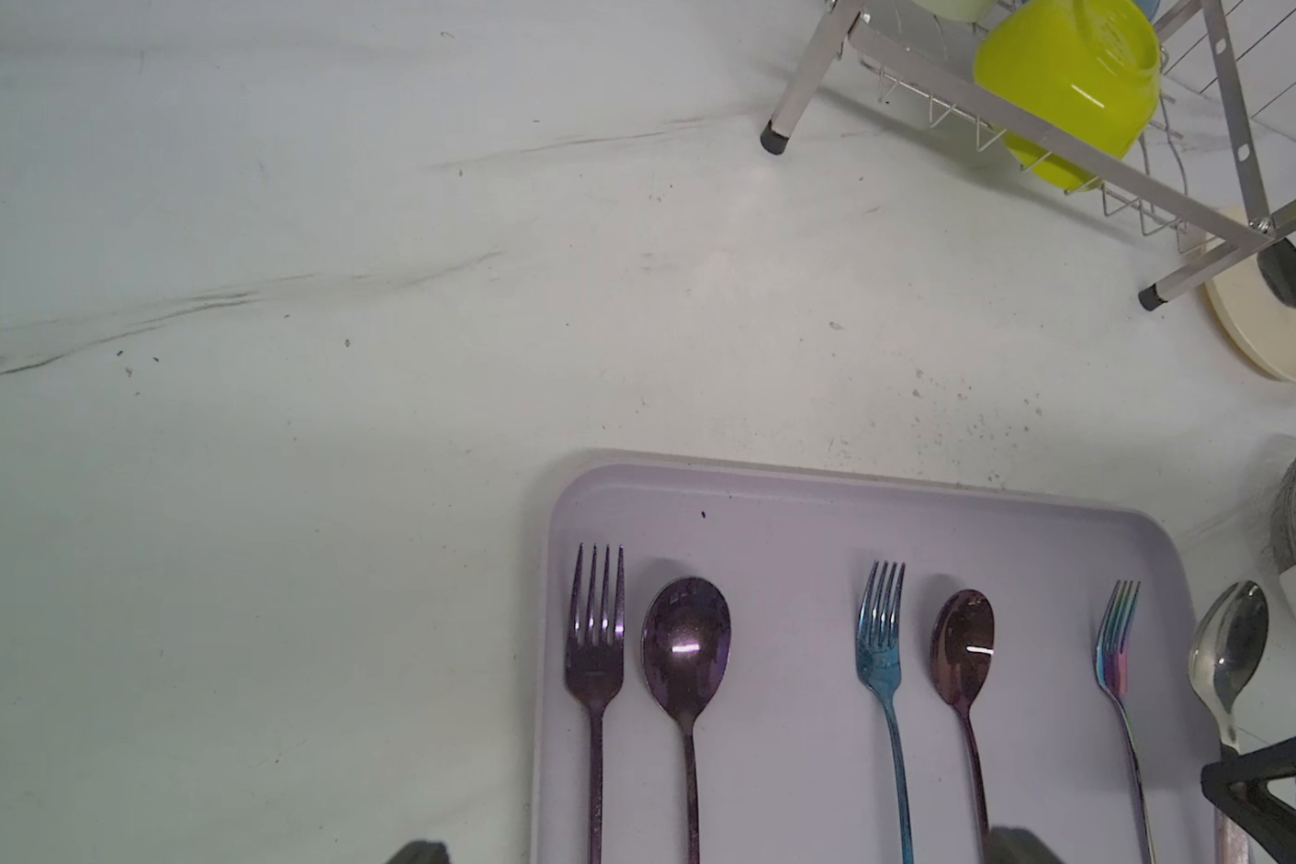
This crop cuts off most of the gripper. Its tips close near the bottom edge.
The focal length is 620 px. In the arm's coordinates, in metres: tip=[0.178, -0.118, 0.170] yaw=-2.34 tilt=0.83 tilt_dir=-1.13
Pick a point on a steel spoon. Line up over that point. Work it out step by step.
Steel spoon: at (684, 640)
Spot straight below the gripper: (524, 767)
Offset right in the image ~ 0.059 m
Offset up in the image ~ 0.046 m
Image right, in the arm's axes = (cos(yaw), sin(yaw)) = (cos(-2.34), sin(-2.34)) = (-0.696, -0.718)
Image up, in the arm's axes = (-sin(yaw), cos(yaw)) = (0.718, -0.696)
Move = offset right * image right + offset up * image up = 0.059 * (-0.696, -0.718) + 0.046 * (0.718, -0.696) = (-0.008, -0.074) m
New position = tip + move = (0.178, -0.118) + (-0.008, -0.074) = (0.170, -0.192) m
Distance to move = sqrt((-0.008)**2 + (-0.074)**2) = 0.074 m
Lined up to begin with (within 0.02 m)? 0.074 >= 0.02, so no
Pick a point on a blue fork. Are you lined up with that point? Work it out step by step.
Blue fork: at (880, 606)
Spot straight below the gripper: (524, 767)
Offset right in the image ~ 0.167 m
Offset up in the image ~ 0.064 m
Image right, in the arm's axes = (cos(yaw), sin(yaw)) = (cos(-2.34), sin(-2.34)) = (-0.696, -0.718)
Image up, in the arm's axes = (-sin(yaw), cos(yaw)) = (0.718, -0.696)
Move = offset right * image right + offset up * image up = 0.167 * (-0.696, -0.718) + 0.064 * (0.718, -0.696) = (-0.070, -0.164) m
New position = tip + move = (0.178, -0.118) + (-0.070, -0.164) = (0.108, -0.282) m
Distance to move = sqrt((-0.070)**2 + (-0.164)**2) = 0.178 m
Lined up (within 0.02 m)? 0.178 >= 0.02, so no
